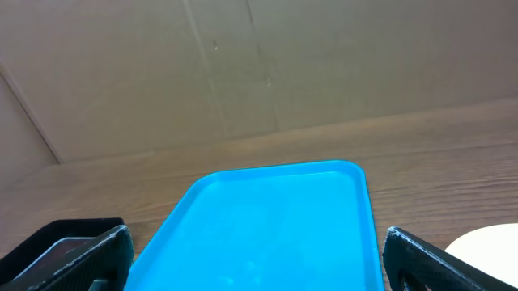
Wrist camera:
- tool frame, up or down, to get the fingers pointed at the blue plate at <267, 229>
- The gripper should go down.
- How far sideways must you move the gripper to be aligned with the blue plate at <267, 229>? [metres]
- 0.013 m right, more or less.
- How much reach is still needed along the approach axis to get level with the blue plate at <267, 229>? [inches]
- The blue plate at <267, 229> is 8.0 in ahead.
